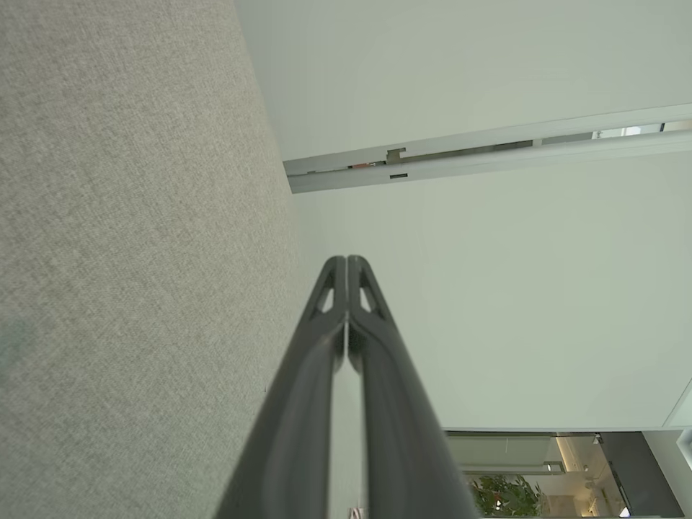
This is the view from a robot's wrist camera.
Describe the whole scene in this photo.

A closed pair of dark gripper fingers points into the view from the bottom edge. On the left is a wide, speckled beige-grey surface, and on the right are large plain pale panels with a narrow gap between them. Part of a room with a leafy plant shows near the bottom right corner.

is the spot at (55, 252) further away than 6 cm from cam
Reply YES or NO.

YES

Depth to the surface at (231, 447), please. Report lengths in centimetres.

approx. 24.2 cm

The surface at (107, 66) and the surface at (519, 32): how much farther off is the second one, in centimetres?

approx. 37.8 cm

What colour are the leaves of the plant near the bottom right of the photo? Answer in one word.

Green

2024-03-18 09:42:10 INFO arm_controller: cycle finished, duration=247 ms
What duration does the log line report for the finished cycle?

The log line reports a duration of 247 ms.

